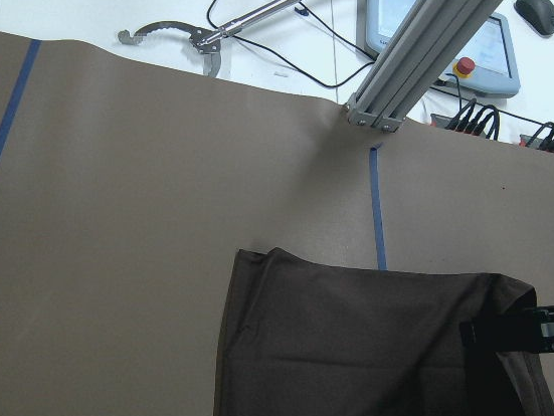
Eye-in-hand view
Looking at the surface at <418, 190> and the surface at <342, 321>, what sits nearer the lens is the surface at <342, 321>.
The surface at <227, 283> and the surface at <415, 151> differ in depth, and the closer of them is the surface at <227, 283>.
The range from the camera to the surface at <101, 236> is 43 cm.
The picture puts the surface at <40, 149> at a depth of 45 cm.
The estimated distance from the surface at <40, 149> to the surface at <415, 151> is 43 cm.
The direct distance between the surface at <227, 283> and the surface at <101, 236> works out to 13 cm.
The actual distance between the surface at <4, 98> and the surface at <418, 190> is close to 47 cm.
